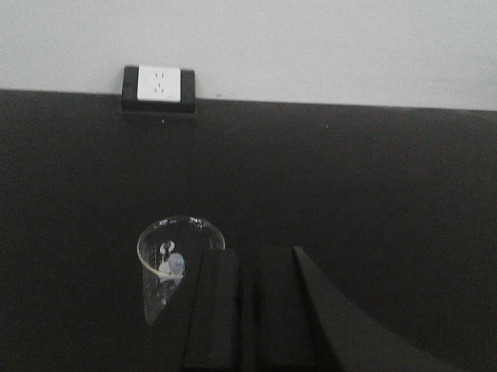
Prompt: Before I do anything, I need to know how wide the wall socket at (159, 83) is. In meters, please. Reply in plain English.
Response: A grasp on the wall socket at (159, 83) requires a jaw opening of about 0.085 meters.

